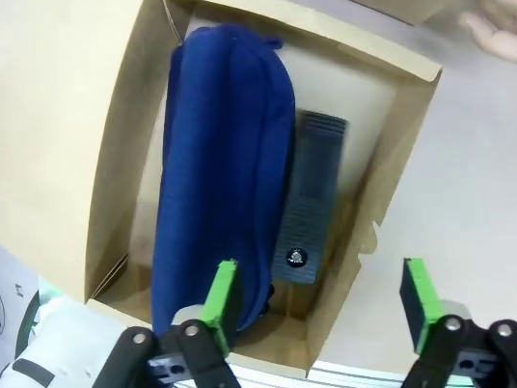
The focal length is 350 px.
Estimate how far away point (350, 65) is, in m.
0.269
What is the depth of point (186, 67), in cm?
18.5
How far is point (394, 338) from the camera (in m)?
0.333
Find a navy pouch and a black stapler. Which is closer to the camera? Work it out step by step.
Navy pouch: at (225, 168), depth: about 22.3 cm
Black stapler: at (310, 202), depth: about 25.2 cm
Comparison: 22.3 < 25.2
Closer to the camera: navy pouch
